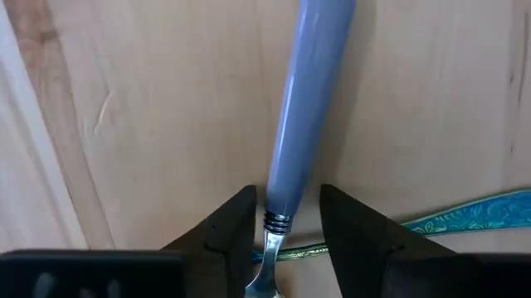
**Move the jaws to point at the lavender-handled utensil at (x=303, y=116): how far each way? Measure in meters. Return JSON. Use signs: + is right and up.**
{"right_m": 0.001, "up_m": 0.037}

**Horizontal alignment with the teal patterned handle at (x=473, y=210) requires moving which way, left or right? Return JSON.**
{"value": "right"}

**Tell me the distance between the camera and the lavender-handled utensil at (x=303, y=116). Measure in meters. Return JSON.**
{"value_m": 0.086}

